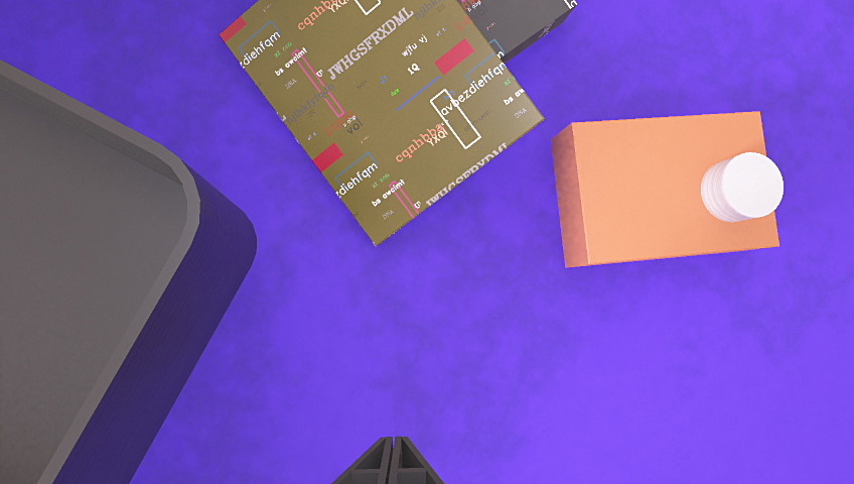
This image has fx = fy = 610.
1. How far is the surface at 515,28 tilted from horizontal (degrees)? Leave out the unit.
0
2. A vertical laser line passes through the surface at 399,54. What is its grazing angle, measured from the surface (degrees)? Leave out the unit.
72
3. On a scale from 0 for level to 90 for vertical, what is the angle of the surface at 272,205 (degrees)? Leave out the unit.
0
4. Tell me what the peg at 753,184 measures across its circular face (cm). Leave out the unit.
2.3
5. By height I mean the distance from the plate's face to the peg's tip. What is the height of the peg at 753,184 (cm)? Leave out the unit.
1.3
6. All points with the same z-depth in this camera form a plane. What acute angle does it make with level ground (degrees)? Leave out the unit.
9
